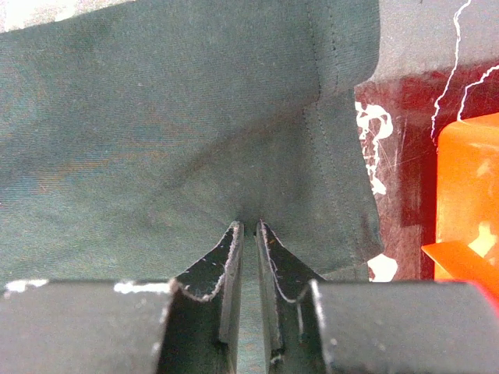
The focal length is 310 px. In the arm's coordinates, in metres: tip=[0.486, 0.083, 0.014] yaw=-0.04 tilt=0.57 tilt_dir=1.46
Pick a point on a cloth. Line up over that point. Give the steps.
Cloth: at (161, 122)
Spot straight below the gripper: (248, 227)
Gap right in the picture ≈ -0.036 m
Gap up in the picture ≈ 0.052 m
Picture right, in the arm's axes = (cos(yaw), sin(yaw)) = (cos(-0.04), sin(-0.04)) = (0.999, -0.040)
Picture up, in the arm's axes = (-sin(yaw), cos(yaw)) = (0.040, 0.999)
Move = gap right × picture right + gap up × picture up = -0.036 × (0.999, -0.040) + 0.052 × (0.040, 0.999) = (-0.034, 0.053) m
Target = tip + move = (0.486, 0.083) + (-0.034, 0.053) = (0.452, 0.136) m
Length of the move = √((-0.034)² + 0.053²) = 0.063 m
Lined up already (within 0.02 m)? 0.063 ≥ 0.02, so no
